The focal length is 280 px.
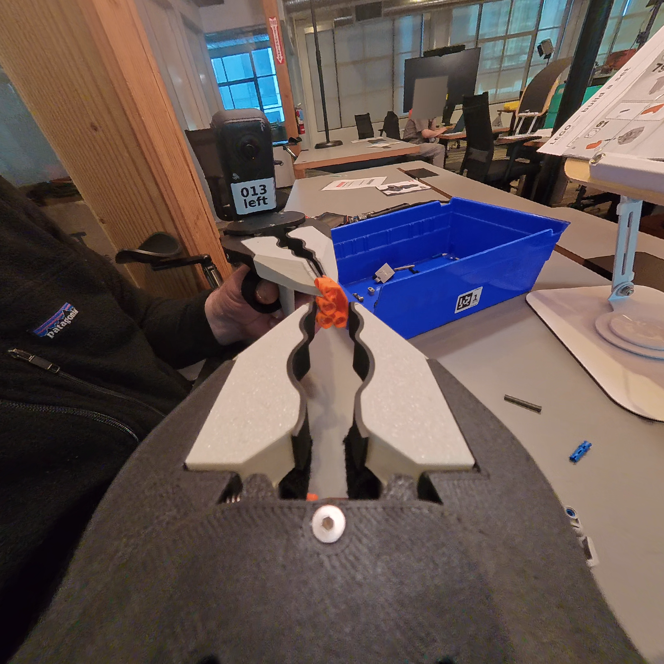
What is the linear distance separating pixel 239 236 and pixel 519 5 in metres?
7.962

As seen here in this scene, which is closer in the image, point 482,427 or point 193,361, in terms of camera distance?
point 482,427

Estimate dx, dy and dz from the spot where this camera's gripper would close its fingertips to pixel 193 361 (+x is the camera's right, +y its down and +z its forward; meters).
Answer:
(-0.182, 0.054, 0.212)

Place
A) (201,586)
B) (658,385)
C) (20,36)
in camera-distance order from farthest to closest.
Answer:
1. (20,36)
2. (658,385)
3. (201,586)

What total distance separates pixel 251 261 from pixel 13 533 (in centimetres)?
21.5

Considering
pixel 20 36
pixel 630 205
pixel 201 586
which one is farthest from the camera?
pixel 20 36

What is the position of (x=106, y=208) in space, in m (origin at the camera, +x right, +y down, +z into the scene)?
(-0.447, -0.246, 0.553)

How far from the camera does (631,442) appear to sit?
23.5 cm

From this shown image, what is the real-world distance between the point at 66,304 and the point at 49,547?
187 mm

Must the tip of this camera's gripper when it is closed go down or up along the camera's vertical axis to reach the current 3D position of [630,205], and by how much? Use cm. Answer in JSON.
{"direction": "up", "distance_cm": 12.1}

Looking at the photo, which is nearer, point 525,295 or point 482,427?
point 482,427

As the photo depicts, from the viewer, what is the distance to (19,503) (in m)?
0.170

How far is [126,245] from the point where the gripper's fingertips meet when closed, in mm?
652

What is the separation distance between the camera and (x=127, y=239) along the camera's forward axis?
59.1cm

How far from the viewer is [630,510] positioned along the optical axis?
0.652 feet

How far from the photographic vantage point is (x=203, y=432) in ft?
0.228

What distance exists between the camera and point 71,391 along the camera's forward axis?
0.219 metres

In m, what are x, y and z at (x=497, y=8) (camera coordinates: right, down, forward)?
(2.887, -5.644, 4.860)

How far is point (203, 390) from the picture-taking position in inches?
3.20

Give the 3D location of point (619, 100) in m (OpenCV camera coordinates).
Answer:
(0.332, -0.267, 0.322)

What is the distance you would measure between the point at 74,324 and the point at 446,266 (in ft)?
1.210

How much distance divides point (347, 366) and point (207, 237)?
1.756ft

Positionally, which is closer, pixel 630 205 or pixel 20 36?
pixel 630 205

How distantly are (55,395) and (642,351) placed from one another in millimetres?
547

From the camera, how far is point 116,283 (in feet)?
1.091

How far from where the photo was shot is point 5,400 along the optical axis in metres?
0.185

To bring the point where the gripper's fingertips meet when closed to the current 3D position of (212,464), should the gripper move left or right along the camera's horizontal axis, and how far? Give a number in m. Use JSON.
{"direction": "left", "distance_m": 0.027}
